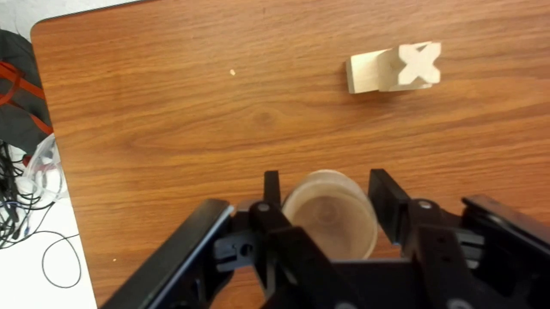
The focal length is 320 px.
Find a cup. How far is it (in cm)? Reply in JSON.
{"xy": [331, 221], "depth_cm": 15.6}
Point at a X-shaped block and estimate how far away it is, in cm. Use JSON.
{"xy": [419, 65], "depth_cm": 20.9}
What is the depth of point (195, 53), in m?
0.29
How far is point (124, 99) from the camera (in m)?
0.30
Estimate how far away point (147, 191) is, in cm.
31.4
